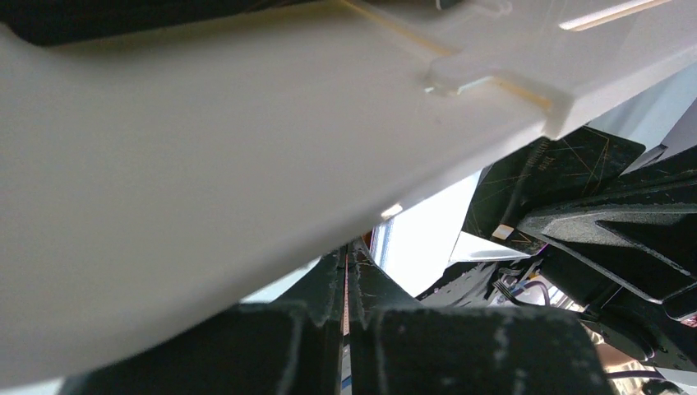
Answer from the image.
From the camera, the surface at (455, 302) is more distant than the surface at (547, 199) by 13 cm.
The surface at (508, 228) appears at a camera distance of 19 cm.
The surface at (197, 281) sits 3 cm from the camera.
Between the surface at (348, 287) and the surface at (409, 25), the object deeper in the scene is the surface at (348, 287).
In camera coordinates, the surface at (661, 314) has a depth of 30 cm.
